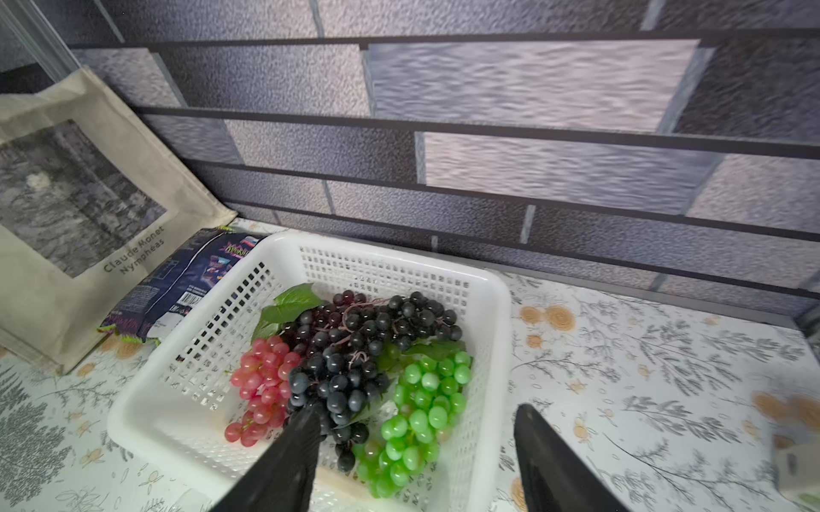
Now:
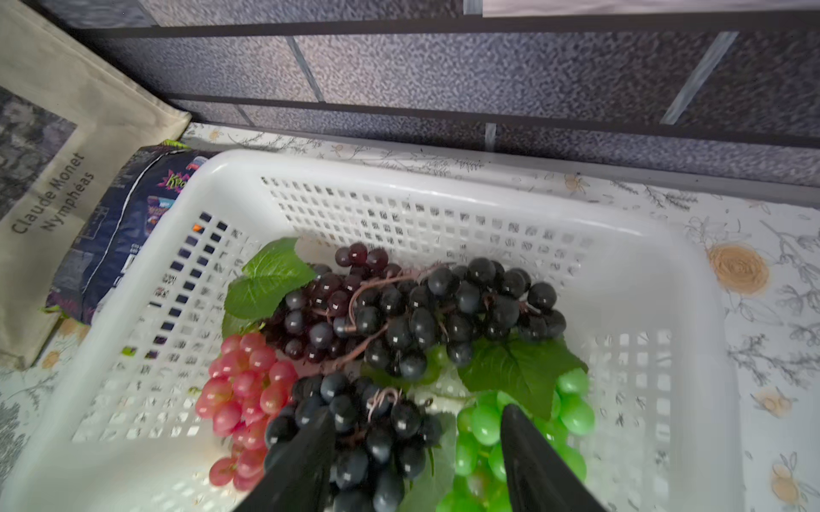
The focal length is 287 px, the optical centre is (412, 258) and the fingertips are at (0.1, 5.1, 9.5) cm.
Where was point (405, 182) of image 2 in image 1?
[382, 252]
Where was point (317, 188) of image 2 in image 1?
[333, 254]
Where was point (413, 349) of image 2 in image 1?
[377, 337]
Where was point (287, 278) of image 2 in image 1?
[304, 303]
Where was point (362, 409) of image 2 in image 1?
[346, 363]
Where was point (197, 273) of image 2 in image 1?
[242, 303]
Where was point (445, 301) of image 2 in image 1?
[396, 314]
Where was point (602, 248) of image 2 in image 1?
[473, 288]
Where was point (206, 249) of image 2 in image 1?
[251, 289]
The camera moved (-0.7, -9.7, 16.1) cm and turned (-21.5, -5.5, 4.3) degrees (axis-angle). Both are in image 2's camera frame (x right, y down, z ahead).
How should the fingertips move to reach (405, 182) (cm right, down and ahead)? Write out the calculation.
Same point in image 1: (382, 252)
Lens distortion: small, but non-square pixels can throw off triangulation
Depth ≈ 19.2 cm
Right of the camera ≈ -0.5 cm
Down from the camera ≈ -4.7 cm
From the fingertips = (right, down, depth) - fingertips = (-0.5, -4.7, 19.2) - (0.1, 5.1, 9.5) = (-0.6, -9.8, 9.7) cm
Would closing now pinch that exact spot? no
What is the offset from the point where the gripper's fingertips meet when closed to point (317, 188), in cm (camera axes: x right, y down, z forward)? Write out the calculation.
Same point in image 1: (333, 254)
Lens distortion: small, but non-square pixels can throw off triangulation
Depth ≈ 22.3 cm
Right of the camera ≈ -7.4 cm
Down from the camera ≈ -5.0 cm
From the fingertips = (right, down, depth) - fingertips = (-7.4, -5.0, 22.3) - (0.1, 5.1, 9.5) = (-7.5, -10.1, 12.8) cm
Would closing now pinch that exact spot? no
